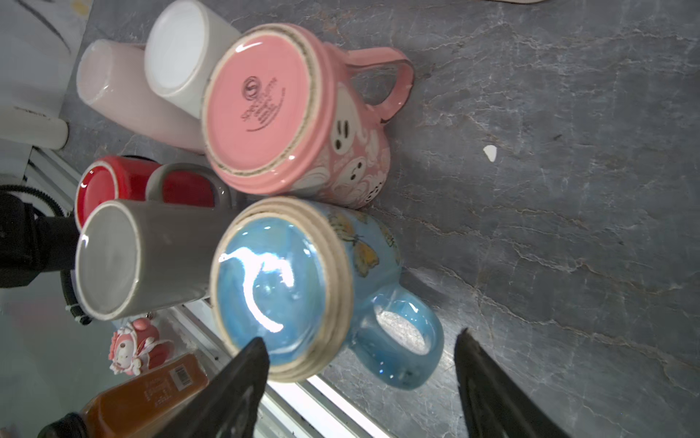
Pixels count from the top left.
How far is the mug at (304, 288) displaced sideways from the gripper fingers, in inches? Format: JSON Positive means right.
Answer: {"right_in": -0.9}
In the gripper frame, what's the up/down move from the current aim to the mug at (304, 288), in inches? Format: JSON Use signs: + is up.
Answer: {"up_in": 0.4}
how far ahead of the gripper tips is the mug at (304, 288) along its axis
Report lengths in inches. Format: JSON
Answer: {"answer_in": 0.9}
